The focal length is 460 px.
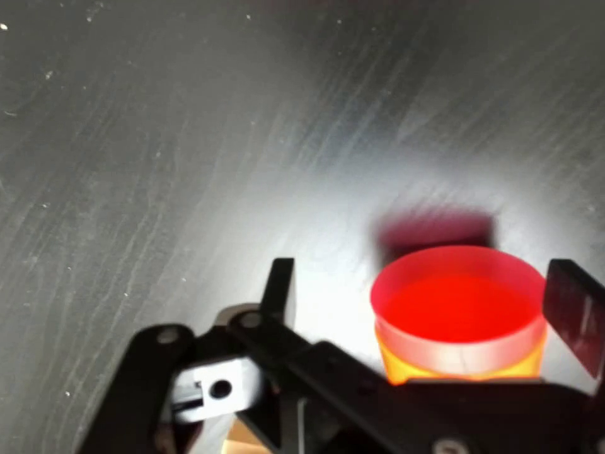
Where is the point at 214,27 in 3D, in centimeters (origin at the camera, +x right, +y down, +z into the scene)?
(-4.0, -9.1, 21.4)

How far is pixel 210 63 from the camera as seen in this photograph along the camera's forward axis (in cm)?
21.9

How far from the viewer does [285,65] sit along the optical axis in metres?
0.216

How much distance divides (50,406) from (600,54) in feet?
1.195

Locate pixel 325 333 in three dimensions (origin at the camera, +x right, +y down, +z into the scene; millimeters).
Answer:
(13, 61, 264)

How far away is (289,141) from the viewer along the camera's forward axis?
228 millimetres

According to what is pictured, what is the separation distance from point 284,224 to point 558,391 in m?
0.168

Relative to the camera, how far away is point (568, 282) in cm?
13.8

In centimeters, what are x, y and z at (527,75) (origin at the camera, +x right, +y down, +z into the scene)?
(10.2, -6.8, 20.4)

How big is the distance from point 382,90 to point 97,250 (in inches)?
6.87

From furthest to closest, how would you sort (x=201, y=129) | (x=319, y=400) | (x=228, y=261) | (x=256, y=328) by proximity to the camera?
(x=228, y=261), (x=201, y=129), (x=256, y=328), (x=319, y=400)

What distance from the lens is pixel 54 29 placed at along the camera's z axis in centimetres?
22.3

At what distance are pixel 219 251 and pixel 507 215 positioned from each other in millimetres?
151

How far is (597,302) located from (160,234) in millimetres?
205

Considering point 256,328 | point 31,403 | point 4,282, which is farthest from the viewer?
point 31,403

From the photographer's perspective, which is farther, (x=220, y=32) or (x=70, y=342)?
(x=70, y=342)

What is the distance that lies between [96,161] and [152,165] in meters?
0.029

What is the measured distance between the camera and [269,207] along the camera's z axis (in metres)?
0.241

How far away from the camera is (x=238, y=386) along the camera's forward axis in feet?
0.381

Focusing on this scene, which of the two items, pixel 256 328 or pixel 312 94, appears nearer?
pixel 256 328

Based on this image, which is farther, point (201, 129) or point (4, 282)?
point (4, 282)

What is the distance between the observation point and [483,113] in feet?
0.695

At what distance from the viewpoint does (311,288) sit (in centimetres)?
25.5
